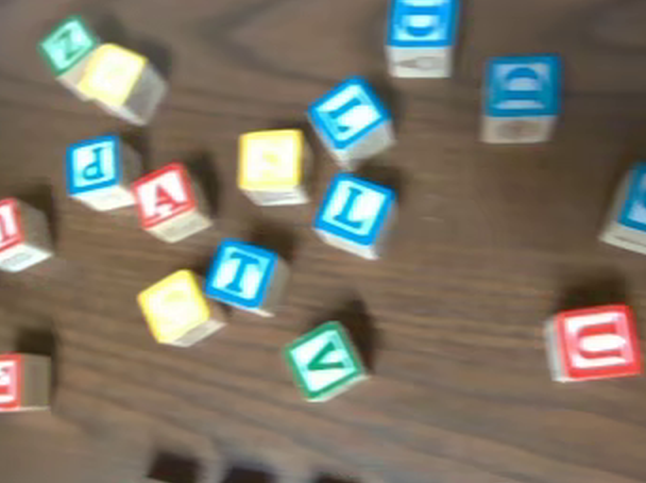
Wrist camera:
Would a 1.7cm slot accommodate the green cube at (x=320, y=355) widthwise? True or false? false
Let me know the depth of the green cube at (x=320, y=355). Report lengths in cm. Approximately 29.4cm.
